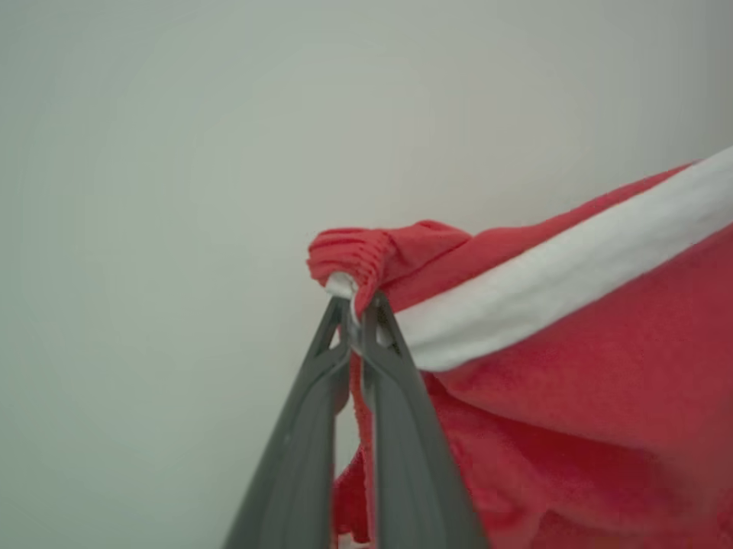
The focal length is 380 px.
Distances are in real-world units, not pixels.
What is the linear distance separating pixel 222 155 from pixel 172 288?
0.369 feet

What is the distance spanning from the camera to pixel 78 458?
272 mm

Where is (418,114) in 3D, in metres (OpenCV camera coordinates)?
(0.049, -0.156, 0.360)

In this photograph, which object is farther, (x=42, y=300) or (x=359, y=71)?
(x=359, y=71)

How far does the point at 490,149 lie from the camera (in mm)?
409

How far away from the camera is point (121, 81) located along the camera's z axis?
0.281 meters

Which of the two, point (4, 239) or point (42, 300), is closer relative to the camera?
point (42, 300)

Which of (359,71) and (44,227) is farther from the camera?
(359,71)

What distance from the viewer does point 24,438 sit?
0.253 metres

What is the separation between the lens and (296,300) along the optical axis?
28.9cm

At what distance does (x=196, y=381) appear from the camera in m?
0.283

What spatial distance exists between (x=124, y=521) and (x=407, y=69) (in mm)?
479

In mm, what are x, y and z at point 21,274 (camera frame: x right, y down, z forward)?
(-222, 1, 222)

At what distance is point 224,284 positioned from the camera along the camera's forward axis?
266mm

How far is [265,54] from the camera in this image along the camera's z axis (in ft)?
1.003

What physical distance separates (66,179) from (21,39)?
0.383 ft

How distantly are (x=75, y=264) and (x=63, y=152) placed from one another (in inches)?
4.43
